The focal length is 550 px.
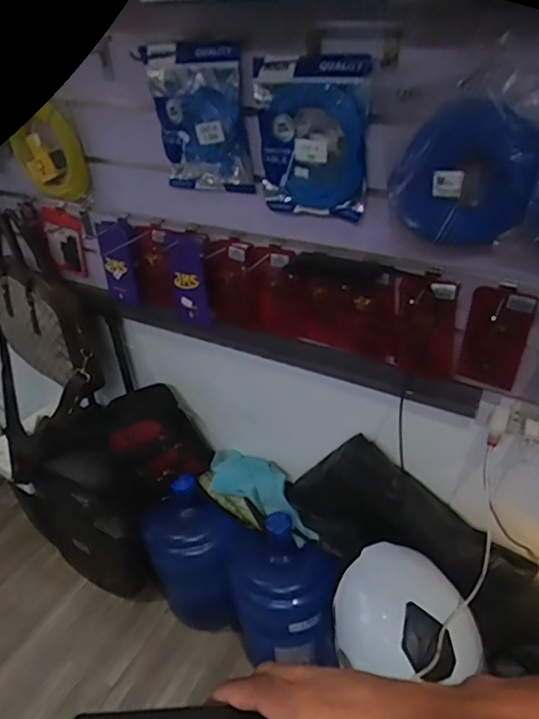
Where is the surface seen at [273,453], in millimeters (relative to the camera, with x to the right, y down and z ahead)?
(11, 229, 1344)

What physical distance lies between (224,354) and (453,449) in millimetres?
533

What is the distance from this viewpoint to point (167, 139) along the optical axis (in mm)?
993

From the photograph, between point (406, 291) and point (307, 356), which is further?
point (307, 356)

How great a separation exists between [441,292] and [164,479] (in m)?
0.804

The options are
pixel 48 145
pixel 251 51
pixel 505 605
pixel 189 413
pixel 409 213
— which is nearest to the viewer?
pixel 409 213

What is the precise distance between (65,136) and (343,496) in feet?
3.028

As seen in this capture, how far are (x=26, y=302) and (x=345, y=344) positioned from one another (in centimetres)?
80.3

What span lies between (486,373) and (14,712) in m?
1.360

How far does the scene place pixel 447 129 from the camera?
79.4 centimetres

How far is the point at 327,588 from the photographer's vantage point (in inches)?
46.98

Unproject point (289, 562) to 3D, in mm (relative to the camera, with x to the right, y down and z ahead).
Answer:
(44, 446, 1204)

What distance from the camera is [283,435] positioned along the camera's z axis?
1296 millimetres

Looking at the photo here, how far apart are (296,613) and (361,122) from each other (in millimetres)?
965

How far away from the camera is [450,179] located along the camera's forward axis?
28.44 inches

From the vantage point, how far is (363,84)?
0.770m

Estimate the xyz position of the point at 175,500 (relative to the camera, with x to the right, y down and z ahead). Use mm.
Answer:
(-225, 339, 1319)

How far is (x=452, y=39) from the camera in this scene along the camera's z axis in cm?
77.3

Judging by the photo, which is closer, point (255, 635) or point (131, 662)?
point (255, 635)

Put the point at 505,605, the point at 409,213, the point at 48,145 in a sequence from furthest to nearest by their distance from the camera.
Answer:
1. the point at 48,145
2. the point at 505,605
3. the point at 409,213

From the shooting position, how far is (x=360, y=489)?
1.061 metres

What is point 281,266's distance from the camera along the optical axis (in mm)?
979
